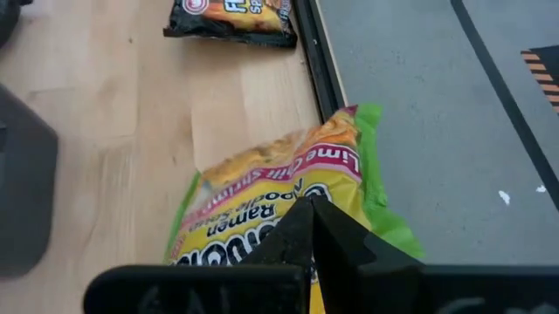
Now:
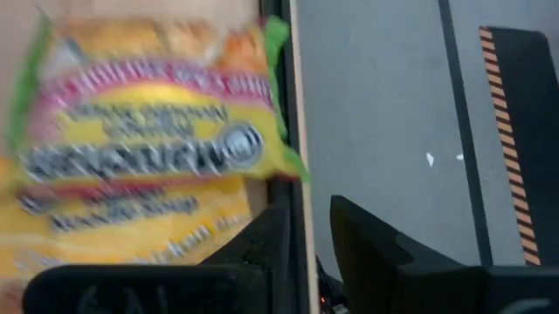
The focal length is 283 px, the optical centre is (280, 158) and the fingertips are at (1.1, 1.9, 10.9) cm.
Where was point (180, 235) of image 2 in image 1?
out of view
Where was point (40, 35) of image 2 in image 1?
[192, 186]
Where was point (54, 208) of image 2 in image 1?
out of view
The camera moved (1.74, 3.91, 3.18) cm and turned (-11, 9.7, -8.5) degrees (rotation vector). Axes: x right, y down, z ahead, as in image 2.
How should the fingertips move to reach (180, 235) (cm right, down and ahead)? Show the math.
Match in image 1: out of view, so can't triangulate
Estimated depth: about 14.2 cm
Right of the camera = (x - centre x) * depth / focal length = (180 - 280) * 14.2 / 283 = -5.0 cm
Down from the camera = (y - centre y) * depth / focal length = (235 - 158) * 14.2 / 283 = 3.9 cm
From the fingertips = (right, down, depth) - fingertips = (-5.0, 3.9, 14.2) - (1.1, 1.9, 10.9) = (-6.1, 2.0, 3.3) cm
Between the fingers? no
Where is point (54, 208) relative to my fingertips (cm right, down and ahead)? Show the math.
Match in image 1: out of view, so can't triangulate
Estimated depth: about 13.3 cm
Right of the camera: about -10.8 cm
Down from the camera: about 2.4 cm
From the fingertips = (right, down, depth) - fingertips = (-10.8, 2.4, 13.3) - (1.1, 1.9, 10.9) = (-11.9, 0.5, 2.4) cm
Between the fingers? no
